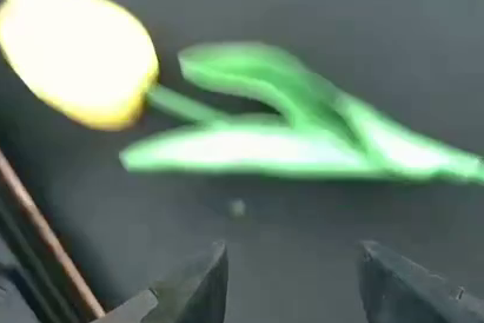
At its longest, the green leaf at (240,149) measures roughly 9 cm.
From where the picture was taken, the yellow tulip is about 12 cm away.
